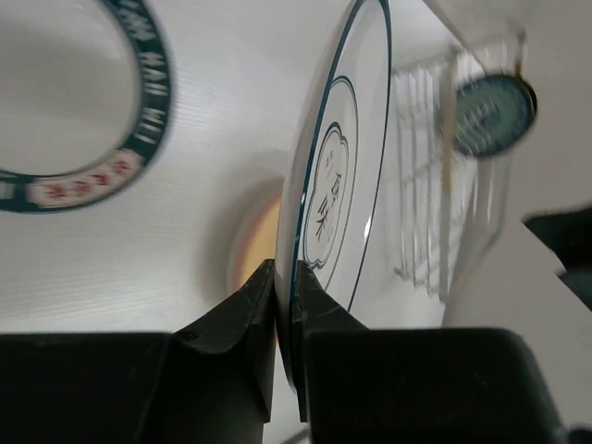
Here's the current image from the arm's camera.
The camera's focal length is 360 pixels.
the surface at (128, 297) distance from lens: 314 mm
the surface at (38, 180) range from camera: 241 mm
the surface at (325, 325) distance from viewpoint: 81 mm
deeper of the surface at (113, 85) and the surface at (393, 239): the surface at (393, 239)
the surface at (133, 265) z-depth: 312 mm
